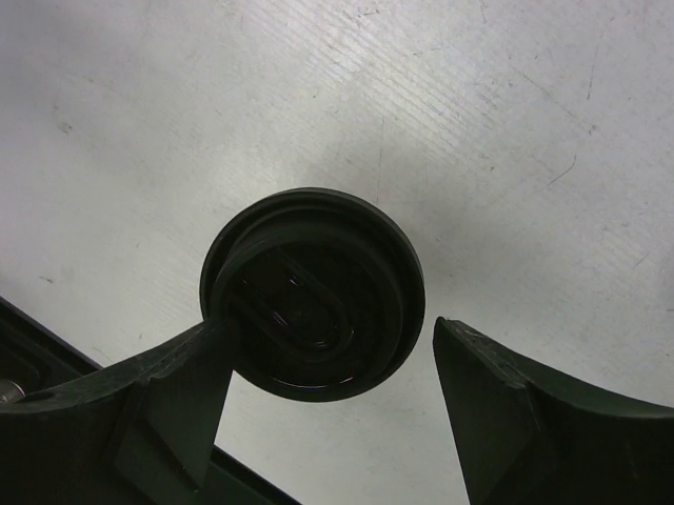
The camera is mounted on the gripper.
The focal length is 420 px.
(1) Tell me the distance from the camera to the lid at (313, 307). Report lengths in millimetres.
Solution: 150 millimeters
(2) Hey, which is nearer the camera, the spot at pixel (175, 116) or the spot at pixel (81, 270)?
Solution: The spot at pixel (175, 116)
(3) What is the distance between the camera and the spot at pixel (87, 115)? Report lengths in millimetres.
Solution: 250 millimeters
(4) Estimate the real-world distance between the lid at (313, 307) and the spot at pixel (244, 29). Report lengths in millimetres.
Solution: 165 millimeters
